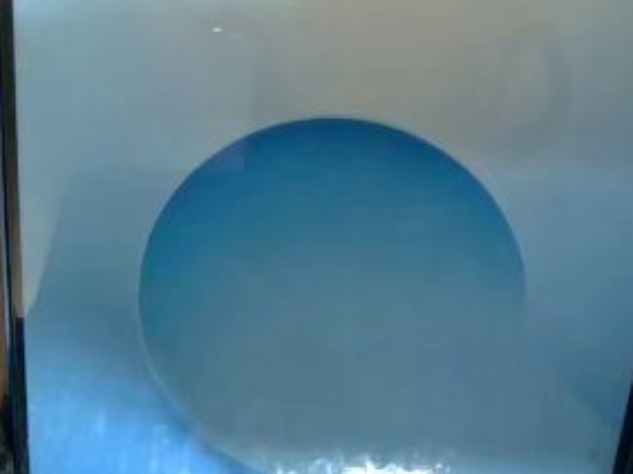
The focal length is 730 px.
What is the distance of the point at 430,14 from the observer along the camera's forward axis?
0.07 meters

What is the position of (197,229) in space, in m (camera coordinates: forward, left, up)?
(0.078, 0.013, 0.001)

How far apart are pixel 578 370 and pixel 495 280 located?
15 millimetres

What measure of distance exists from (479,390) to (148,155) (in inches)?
1.77

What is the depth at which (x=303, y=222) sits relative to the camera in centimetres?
7.7

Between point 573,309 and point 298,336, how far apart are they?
0.100 ft

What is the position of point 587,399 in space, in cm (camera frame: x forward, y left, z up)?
(8.4, -3.1, -1.9)

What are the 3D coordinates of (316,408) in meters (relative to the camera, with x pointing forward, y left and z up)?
(0.084, 0.000, -0.020)

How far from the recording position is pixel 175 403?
85 mm

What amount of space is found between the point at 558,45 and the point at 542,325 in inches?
1.20

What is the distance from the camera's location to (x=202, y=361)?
0.08 meters

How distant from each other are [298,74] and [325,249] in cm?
1.9

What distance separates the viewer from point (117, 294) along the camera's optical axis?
0.08m

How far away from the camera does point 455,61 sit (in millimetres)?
72

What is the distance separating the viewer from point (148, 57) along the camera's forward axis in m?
0.07

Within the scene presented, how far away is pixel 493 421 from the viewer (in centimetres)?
8.5

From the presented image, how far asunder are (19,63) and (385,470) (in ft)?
0.20

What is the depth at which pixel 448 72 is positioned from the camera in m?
0.07
